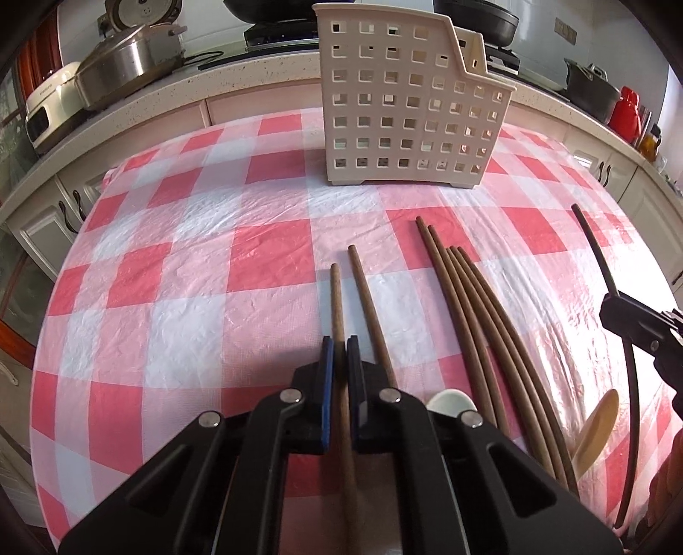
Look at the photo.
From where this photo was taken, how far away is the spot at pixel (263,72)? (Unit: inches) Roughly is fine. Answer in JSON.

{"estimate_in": 10}

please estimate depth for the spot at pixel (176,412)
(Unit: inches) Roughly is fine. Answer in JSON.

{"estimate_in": 4}

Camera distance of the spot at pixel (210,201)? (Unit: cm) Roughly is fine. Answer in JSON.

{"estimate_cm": 20}

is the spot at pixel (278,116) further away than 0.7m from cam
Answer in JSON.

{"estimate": false}

